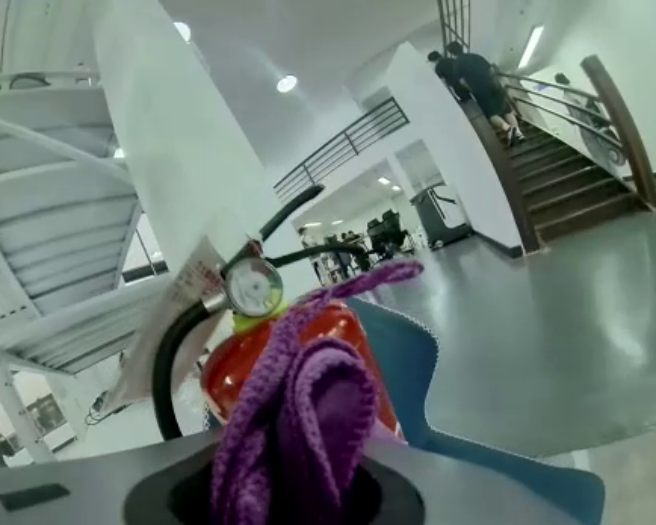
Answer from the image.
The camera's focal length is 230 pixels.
purple knitted cloth (x, y) ... (295, 436)
camera proximity point (216, 126) vs point (443, 230) ... point (216, 126)
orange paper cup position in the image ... not visible
depth margin point (92, 253) over point (191, 217) ... 36.3cm
